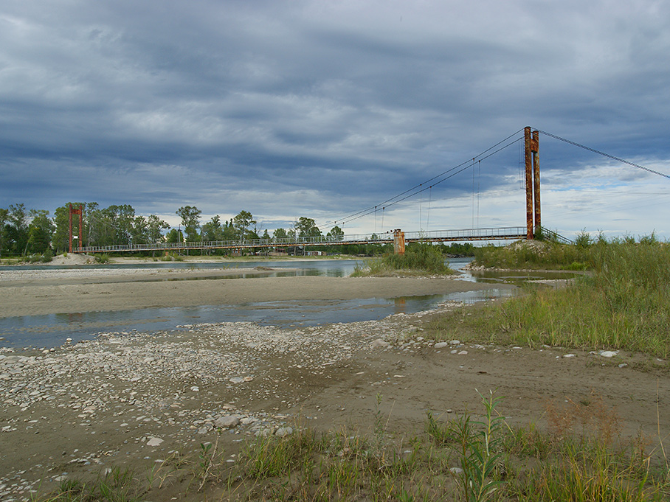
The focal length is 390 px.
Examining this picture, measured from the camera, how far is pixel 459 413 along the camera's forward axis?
4234 millimetres

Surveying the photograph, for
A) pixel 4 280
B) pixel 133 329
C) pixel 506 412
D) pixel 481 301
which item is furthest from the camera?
pixel 4 280

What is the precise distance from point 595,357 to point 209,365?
6073 mm

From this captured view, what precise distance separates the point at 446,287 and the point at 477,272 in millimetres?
18022

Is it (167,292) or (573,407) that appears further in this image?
(167,292)

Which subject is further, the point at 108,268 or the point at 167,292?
the point at 108,268

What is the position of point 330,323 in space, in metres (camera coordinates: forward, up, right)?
(10.81, -2.04, -0.14)

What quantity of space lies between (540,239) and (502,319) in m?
37.4

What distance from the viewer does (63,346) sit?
26.4ft

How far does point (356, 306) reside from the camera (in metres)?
14.7

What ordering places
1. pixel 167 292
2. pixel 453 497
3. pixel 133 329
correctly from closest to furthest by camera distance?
pixel 453 497, pixel 133 329, pixel 167 292

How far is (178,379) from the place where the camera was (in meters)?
5.80

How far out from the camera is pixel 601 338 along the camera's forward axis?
6.45m

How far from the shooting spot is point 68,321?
1159cm

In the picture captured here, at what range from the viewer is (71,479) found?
3.05 metres

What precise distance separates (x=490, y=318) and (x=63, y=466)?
837cm

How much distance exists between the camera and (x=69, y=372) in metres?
6.12

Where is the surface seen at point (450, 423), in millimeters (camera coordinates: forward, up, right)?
(3808, -1701, 1134)

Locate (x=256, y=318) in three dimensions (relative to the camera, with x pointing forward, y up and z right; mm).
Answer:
(11887, -2112, -2438)

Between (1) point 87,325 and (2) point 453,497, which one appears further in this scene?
(1) point 87,325

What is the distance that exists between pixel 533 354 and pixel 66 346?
29.5ft

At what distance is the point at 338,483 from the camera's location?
2755mm

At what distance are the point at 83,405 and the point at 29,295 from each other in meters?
17.7
